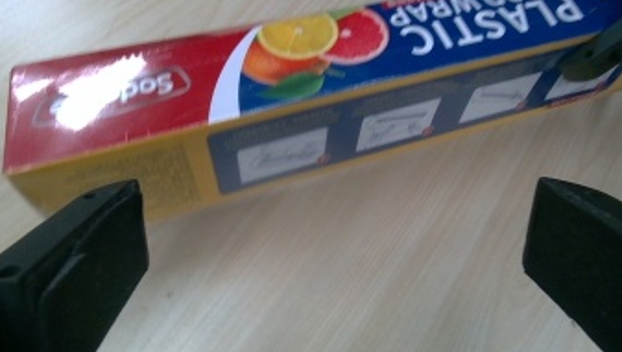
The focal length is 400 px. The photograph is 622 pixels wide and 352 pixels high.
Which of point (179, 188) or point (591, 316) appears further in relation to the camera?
point (179, 188)

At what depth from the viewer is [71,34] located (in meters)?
0.28

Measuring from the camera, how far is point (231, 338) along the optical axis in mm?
213

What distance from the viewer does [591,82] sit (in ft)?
0.69

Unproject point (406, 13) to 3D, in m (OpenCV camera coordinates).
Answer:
(0.040, -0.068, 0.167)

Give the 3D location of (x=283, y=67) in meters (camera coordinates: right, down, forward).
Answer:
(-0.011, -0.042, 0.152)

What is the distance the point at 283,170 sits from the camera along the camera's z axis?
0.18 metres

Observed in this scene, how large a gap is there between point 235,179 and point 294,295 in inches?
3.48

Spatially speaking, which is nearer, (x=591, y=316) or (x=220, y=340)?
(x=591, y=316)

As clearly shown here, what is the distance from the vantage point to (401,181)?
26.8cm

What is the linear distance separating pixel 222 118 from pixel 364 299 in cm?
14.2

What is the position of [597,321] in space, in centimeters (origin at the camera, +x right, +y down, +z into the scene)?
(5.4, 2.7, 7.8)

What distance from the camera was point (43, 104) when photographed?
139 mm

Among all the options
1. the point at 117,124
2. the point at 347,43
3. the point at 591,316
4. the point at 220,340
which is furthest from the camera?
the point at 220,340

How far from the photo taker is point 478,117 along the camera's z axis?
0.649 feet

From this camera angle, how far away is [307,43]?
157 millimetres

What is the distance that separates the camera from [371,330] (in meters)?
0.23

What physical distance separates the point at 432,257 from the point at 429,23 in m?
0.14

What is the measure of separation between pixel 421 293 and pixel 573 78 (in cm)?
13.7

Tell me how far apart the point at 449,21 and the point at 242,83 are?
0.297 feet

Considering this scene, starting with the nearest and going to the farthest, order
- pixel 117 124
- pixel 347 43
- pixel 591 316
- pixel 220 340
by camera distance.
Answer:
pixel 591 316 → pixel 117 124 → pixel 347 43 → pixel 220 340

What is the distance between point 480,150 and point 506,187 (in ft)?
0.10
